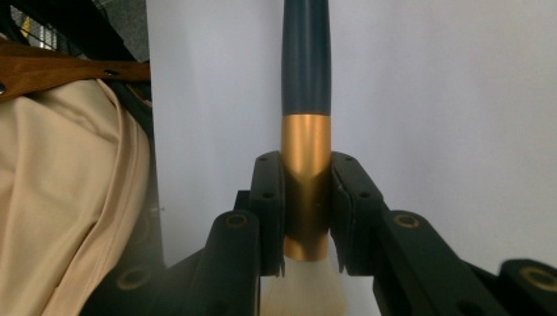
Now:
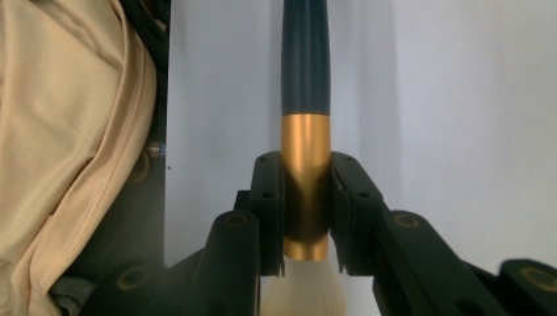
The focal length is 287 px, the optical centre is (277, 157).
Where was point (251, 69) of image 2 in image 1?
[224, 110]
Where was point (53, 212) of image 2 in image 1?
[58, 284]
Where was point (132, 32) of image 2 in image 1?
[124, 112]
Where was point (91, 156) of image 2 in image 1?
[94, 220]
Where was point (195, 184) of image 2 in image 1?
[190, 219]
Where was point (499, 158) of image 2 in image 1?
[447, 132]
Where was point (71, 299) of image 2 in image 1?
out of view
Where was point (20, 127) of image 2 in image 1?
[29, 205]
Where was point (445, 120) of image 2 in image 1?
[393, 112]
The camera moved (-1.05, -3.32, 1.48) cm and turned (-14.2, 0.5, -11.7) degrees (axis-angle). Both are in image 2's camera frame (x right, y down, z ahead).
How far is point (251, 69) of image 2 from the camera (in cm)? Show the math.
Match in image 1: (224, 110)
Lens distortion: small
With the camera's turn undone = (224, 110) rotated by (14.2, -0.5, 11.7) degrees = (236, 21)
Shift in y = 21 − 69 = -48 px
Pixels from centre = 21 − 157 = -136 px
Depth = (focal length × move down − pixels from centre × move ahead) / shift = (287 × (-3.32) − (-136) × 1.48) / (-48) = (-952.84 − (-201.28)) / (-48) = -751.56 / (-48) = 15.7 cm
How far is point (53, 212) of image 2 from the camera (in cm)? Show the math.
Match in image 1: (58, 284)
Lens distortion: small
With the camera's turn undone = (58, 284) rotated by (14.2, -0.5, 11.7) degrees = (53, 163)
Shift in y = 163 − 212 = -49 px
Pixels from centre = 163 − 157 = 6 px
Depth = (focal length × move down − pixels from centre × move ahead) / shift = (287 × (-3.32) − 6 × 1.48) / (-49) = (-952.84 − 8.88) / (-49) = -961.72 / (-49) = 19.6 cm
